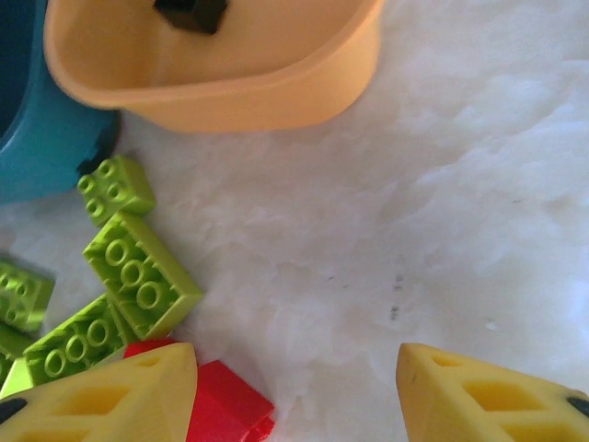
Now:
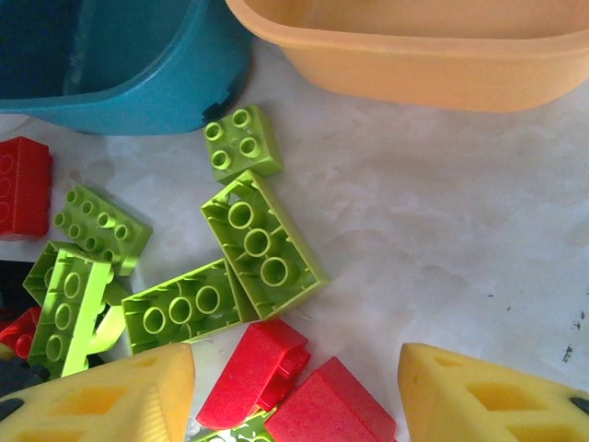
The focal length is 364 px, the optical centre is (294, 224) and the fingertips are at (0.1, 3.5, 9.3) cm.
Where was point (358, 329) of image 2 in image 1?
[234, 330]
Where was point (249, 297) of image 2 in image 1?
[129, 323]
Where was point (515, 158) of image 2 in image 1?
[333, 160]
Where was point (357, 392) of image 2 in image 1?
[238, 390]
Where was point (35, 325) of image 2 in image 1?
out of view
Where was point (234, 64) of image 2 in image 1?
[95, 125]
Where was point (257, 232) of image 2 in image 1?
[131, 264]
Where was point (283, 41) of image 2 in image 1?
[109, 104]
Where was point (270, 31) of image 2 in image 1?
[95, 98]
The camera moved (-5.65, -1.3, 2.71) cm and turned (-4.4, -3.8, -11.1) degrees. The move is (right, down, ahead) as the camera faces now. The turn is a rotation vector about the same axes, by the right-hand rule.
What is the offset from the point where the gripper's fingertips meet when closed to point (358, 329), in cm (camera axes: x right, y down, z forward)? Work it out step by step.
Match in image 1: (234, 330)
Lens distortion: small
Corrected for the turn = (234, 330) rotated by (4.4, 3.8, 11.1) degrees = (243, 289)
Parallax in x = 243 − 358 = -115 px
Pixels from centre = 243 − 294 = -51 px
Depth = (focal length × move right − pixels from centre × move ahead) / parallax = (364 × (-5.65) − (-51) × 2.71) / (-115) = (-2056.6 − (-138.21)) / (-115) = -1918.39 / (-115) = 16.7 cm
Right of the camera = (x − centre x) × depth / focal length = (358 − 294) × 16.7 / 364 = 2.9 cm
Down from the camera = (y − centre y) × depth / focal length = (329 − 224) × 16.7 / 364 = 4.8 cm
Offset = (right, down, depth) − fingertips = (2.9, 4.8, 16.7) − (0.1, 3.5, 9.3) = (2.8, 1.3, 7.4) cm
If I closed now, would that point be between the fingertips? no
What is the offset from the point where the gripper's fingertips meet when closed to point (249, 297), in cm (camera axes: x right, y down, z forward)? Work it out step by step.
Match in image 1: (129, 323)
Lens distortion: small
Corrected for the turn = (129, 323) rotated by (4.4, 3.8, 11.1) degrees = (147, 262)
Parallax in x = 147 − 249 = -102 px
Pixels from centre = 147 − 294 = -147 px
Depth = (focal length × move right − pixels from centre × move ahead) / parallax = (364 × (-5.65) − (-147) × 2.71) / (-102) = (-2056.6 − (-398.37)) / (-102) = -1658.23 / (-102) = 16.3 cm
Right of the camera = (x − centre x) × depth / focal length = (249 − 294) × 16.3 / 364 = -2.0 cm
Down from the camera = (y − centre y) × depth / focal length = (297 − 224) × 16.3 / 364 = 3.3 cm
Offset = (right, down, depth) − fingertips = (-2.0, 3.3, 16.3) − (0.1, 3.5, 9.3) = (-2.1, -0.2, 7.0) cm
If I closed now, would that point be between the fingertips? no
